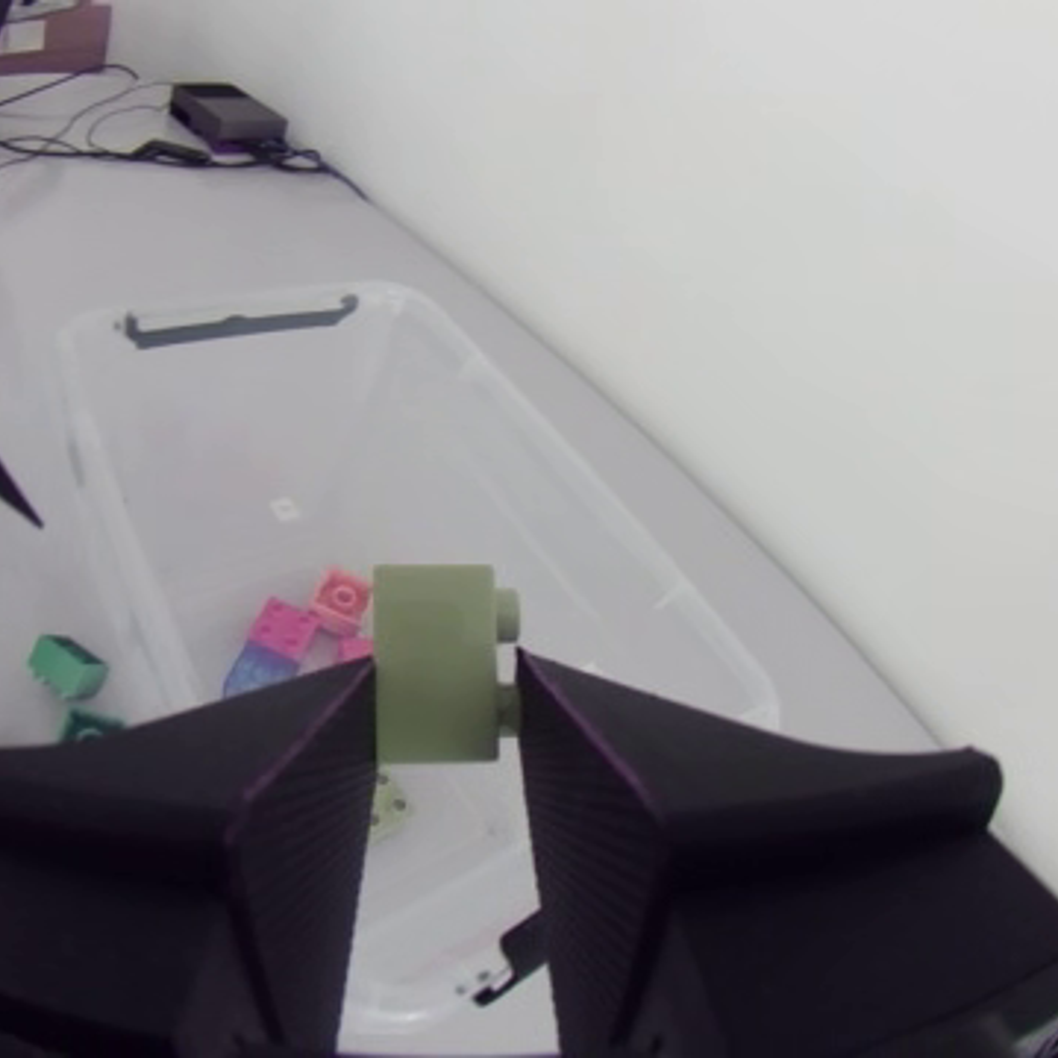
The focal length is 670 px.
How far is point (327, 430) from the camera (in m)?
0.376
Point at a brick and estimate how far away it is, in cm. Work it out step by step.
Pixel: (436, 662)
Edges: (446, 565), (446, 762)
Apparent span = 762 − 565 = 197 px
Actual span ≈ 3.0 cm
Distance = focal length × actual span ÷ apparent span = 670 × 3.0 ÷ 197 = 10.2 cm
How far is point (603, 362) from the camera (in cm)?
67.4
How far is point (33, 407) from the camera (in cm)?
42.5
